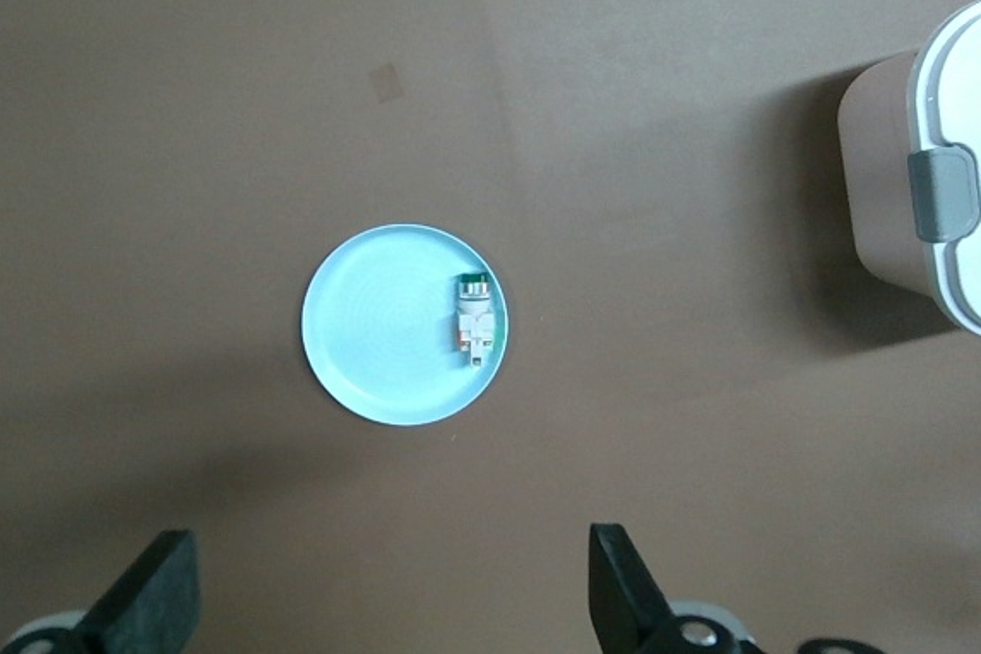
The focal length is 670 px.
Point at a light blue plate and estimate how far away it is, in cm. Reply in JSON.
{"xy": [382, 351], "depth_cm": 61.5}
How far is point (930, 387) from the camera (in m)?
0.626
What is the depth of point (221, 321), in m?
0.611
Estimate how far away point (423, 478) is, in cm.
63.8
